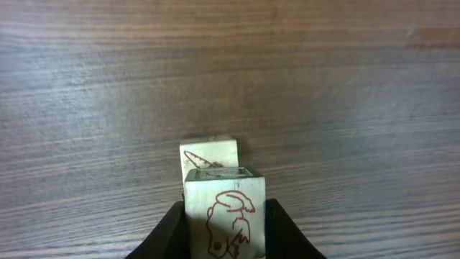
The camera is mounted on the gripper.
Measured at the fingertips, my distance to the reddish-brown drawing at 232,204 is 1.4 centimetres.
